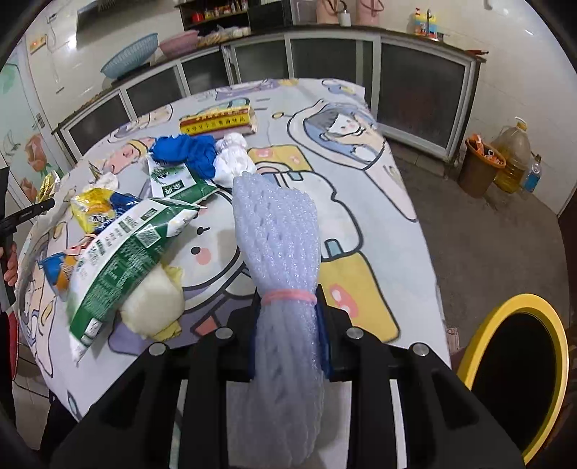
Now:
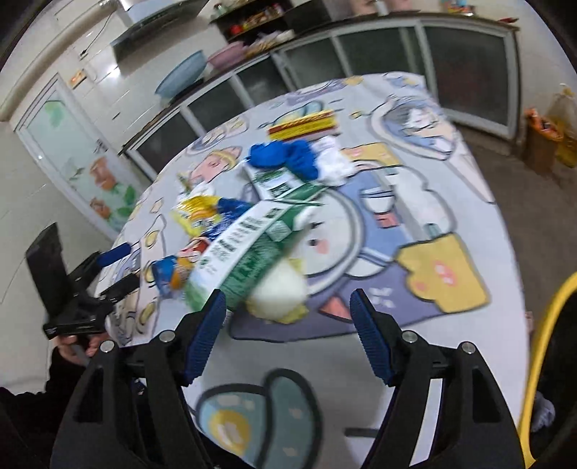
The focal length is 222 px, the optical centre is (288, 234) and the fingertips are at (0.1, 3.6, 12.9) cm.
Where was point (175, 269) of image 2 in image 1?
[61, 269]
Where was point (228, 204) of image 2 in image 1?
[119, 199]
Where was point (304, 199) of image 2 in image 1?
[192, 200]
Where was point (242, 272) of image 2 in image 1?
[109, 280]
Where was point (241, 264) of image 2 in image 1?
[107, 271]
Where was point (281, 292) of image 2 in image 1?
[149, 306]
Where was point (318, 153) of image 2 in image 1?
[221, 150]
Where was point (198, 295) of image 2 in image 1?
[72, 301]
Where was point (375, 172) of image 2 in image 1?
[280, 176]
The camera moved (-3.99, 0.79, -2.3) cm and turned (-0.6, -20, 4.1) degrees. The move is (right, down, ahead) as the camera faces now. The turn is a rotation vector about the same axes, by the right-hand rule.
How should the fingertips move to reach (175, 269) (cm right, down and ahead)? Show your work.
Match in image 1: (61, 269)
Lens distortion: too large to triangulate
Depth ≈ 22.1 cm
Right of the camera ≈ -12.5 cm
Down from the camera ≈ 3.9 cm
From the fingertips = (right, down, depth) - fingertips = (-12.5, 3.9, 22.1) - (0.1, 3.6, 12.9) = (-12.6, 0.3, 9.2) cm
Would closing now pinch that exact spot? no
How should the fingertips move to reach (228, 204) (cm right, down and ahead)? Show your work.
Match in image 1: (119, 199)
Lens distortion: too large to triangulate
Depth ≈ 27.4 cm
Right of the camera ≈ -7.7 cm
Down from the camera ≈ -3.8 cm
From the fingertips = (right, down, depth) - fingertips = (-7.7, -3.8, 27.4) - (0.1, 3.6, 12.9) = (-7.8, -7.4, 14.5) cm
Would closing now pinch that exact spot? no
